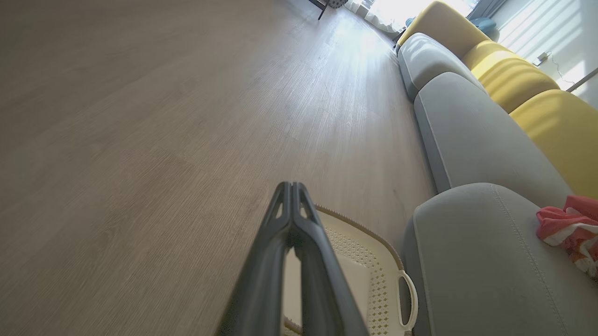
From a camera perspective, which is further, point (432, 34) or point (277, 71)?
point (432, 34)

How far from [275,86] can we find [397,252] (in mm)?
823

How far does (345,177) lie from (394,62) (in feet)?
7.155

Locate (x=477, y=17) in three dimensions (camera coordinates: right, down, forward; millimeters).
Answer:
(2510, -2007, 3008)

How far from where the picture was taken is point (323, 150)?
0.894 meters

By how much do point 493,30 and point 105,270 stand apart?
157.36 inches

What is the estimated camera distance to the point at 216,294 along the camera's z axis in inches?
17.34

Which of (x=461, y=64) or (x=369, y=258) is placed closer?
(x=369, y=258)

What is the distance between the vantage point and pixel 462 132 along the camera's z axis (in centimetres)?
105.7

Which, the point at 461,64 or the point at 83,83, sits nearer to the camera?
the point at 83,83

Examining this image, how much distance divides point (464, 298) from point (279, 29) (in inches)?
64.56

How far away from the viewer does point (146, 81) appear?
705 millimetres

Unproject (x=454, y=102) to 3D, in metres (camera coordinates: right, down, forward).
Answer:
(0.874, -0.327, 1.235)

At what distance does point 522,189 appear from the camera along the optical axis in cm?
72.9

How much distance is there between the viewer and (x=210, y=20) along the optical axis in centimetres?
116.0

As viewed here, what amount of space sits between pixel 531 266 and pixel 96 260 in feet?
2.611

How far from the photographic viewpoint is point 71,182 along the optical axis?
445 millimetres

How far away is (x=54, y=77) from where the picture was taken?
1.865ft

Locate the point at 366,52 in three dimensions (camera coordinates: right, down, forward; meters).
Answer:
(0.671, -1.057, 2.188)

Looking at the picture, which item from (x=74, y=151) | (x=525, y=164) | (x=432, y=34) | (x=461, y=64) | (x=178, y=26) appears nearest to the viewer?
(x=74, y=151)

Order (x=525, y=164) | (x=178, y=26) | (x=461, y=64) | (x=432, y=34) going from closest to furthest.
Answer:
(x=525, y=164)
(x=178, y=26)
(x=461, y=64)
(x=432, y=34)

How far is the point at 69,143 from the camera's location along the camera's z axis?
49.0cm

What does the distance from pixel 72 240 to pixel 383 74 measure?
2.149 metres
